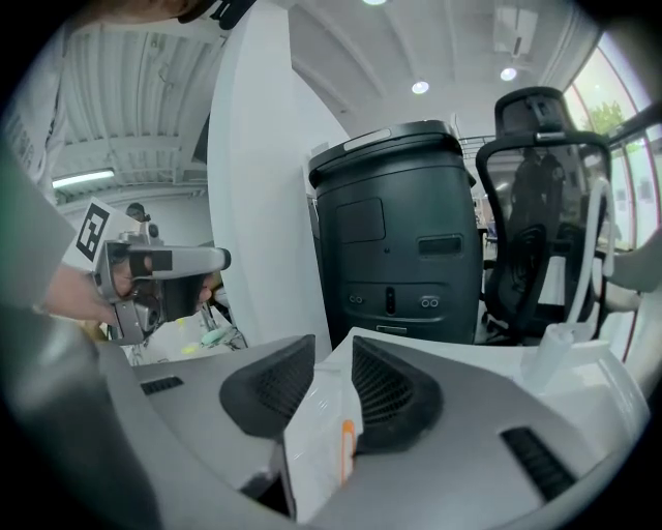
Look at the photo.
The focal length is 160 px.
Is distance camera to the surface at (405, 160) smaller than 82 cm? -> Yes.
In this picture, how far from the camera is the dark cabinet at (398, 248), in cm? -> 40.9
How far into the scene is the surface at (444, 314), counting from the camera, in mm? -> 376
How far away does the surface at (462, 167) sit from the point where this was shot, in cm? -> 30.8
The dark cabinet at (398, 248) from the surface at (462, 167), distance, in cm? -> 29.8
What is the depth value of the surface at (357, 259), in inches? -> 18.9
